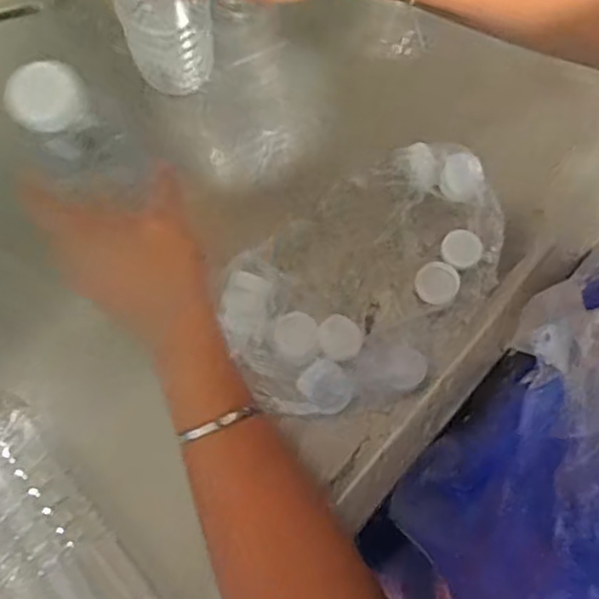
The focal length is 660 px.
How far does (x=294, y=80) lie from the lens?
549mm

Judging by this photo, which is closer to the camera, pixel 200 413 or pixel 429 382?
pixel 200 413

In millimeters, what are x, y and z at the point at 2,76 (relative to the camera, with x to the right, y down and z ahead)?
(-283, -214, 646)

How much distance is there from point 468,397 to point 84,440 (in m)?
0.29

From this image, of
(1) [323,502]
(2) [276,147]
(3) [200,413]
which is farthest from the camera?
(2) [276,147]

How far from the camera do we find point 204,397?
36.4 cm

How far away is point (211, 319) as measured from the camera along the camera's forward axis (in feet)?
1.24

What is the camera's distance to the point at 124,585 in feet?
1.44

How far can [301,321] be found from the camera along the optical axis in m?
0.48

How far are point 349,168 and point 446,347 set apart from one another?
0.17 m

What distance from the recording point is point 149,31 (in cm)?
44.1

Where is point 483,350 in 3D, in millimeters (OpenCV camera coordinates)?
(138, 38, 487)

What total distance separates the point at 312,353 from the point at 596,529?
28.7 centimetres

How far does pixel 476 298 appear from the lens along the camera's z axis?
495 mm

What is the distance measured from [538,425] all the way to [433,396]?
0.22 metres

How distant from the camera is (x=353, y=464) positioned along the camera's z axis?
469 mm

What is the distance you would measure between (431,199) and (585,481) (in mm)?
338

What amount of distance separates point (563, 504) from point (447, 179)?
33.6cm

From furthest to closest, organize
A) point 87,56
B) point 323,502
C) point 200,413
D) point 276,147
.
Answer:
point 87,56 → point 276,147 → point 323,502 → point 200,413

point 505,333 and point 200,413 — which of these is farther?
point 505,333

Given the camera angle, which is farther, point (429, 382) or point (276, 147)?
point (276, 147)

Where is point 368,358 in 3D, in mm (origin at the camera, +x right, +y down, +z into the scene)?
(51, 43, 475)

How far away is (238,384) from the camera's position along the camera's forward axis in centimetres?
37.5
